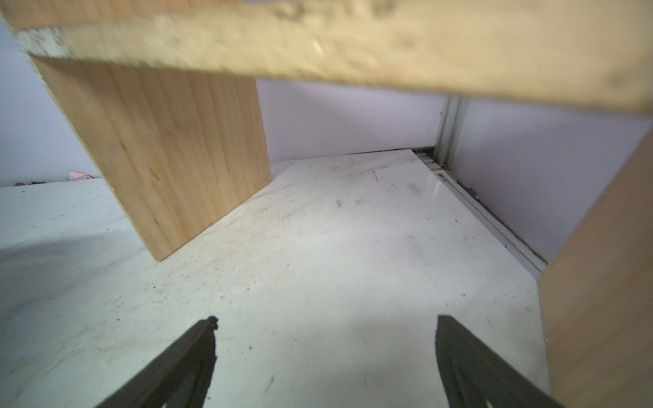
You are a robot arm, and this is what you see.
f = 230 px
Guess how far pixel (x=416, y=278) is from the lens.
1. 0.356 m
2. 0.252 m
2.
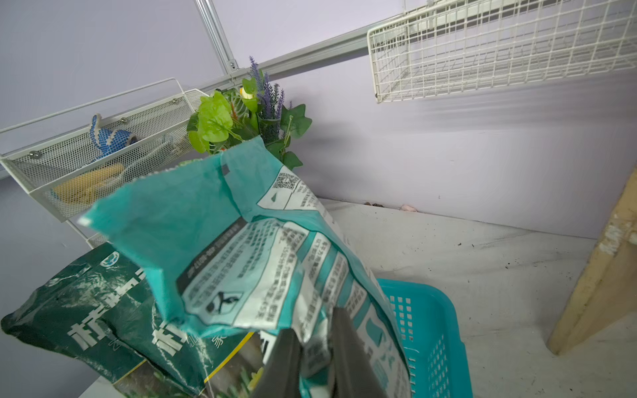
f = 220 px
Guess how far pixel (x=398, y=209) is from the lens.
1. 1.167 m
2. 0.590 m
2.
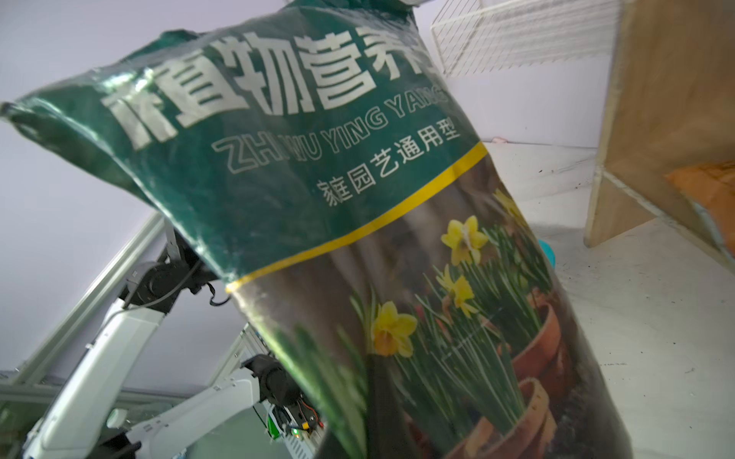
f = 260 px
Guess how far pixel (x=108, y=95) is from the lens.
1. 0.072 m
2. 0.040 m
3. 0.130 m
1.
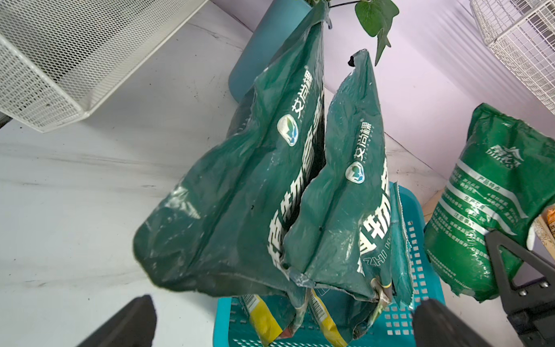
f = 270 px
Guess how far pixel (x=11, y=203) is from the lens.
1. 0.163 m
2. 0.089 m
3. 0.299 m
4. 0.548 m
3.
